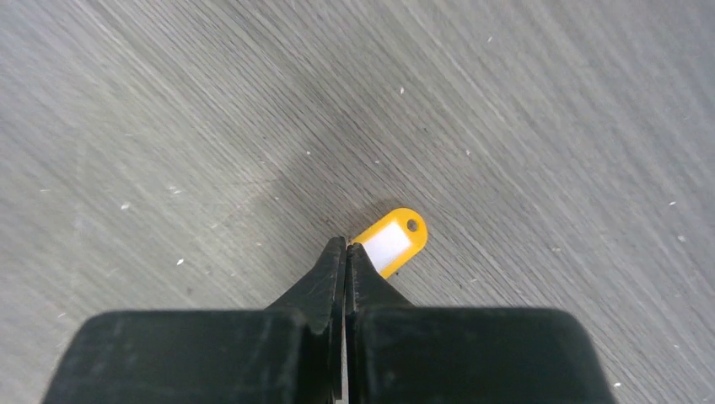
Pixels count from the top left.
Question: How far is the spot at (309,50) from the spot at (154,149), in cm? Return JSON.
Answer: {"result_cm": 8.2}

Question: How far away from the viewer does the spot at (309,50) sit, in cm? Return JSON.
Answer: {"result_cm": 16.4}

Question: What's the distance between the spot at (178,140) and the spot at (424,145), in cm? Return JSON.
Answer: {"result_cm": 11.4}

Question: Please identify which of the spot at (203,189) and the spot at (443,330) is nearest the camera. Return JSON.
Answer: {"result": "spot at (443,330)"}

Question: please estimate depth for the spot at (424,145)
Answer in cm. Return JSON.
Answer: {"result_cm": 17.7}

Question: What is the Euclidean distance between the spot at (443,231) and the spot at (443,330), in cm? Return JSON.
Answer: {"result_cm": 15.5}

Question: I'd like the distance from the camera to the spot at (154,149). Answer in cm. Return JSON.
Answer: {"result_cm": 16.1}

